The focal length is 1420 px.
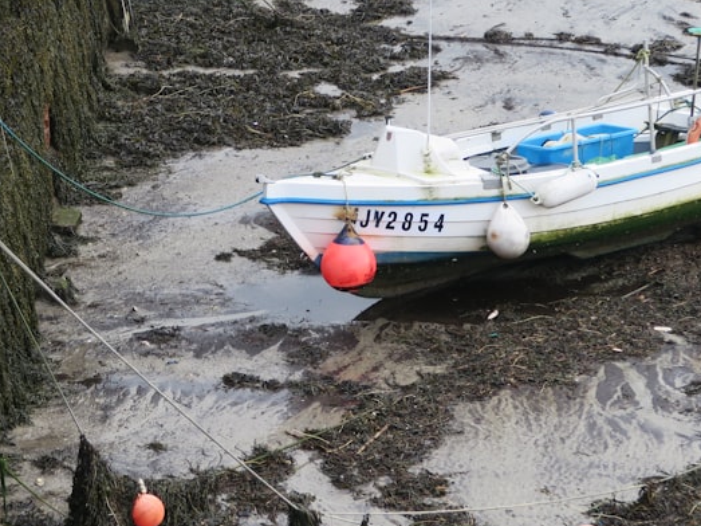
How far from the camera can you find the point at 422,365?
10713 mm

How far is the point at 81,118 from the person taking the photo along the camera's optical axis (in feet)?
45.4

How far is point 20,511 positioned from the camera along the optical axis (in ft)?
28.0

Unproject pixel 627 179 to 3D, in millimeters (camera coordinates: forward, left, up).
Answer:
(11931, -2318, 698)

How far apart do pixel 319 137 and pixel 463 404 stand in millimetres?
4773

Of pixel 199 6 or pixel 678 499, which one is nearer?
pixel 678 499

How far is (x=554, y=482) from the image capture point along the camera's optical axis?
30.1 feet

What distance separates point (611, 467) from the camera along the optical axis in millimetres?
9354

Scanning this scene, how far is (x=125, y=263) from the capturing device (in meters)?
12.0

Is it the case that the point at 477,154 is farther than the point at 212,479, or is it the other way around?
the point at 477,154

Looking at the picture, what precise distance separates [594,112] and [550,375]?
2.95 meters

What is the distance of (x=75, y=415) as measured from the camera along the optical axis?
978 centimetres

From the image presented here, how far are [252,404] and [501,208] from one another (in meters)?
2.74

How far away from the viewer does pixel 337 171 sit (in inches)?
451

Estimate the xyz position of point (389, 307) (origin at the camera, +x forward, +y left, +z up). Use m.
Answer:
(11.65, -0.32, -0.37)

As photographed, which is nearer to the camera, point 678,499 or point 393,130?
point 678,499

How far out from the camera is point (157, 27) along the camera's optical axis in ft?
56.0

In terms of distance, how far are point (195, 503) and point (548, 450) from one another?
8.15 feet

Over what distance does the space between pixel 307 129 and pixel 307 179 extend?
3.27m

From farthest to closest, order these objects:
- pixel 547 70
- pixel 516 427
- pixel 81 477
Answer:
pixel 547 70, pixel 516 427, pixel 81 477

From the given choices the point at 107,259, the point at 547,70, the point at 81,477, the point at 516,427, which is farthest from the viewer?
the point at 547,70

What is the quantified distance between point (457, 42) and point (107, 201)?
238 inches

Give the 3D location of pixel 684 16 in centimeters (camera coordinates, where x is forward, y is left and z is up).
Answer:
(1727, -401, 295)
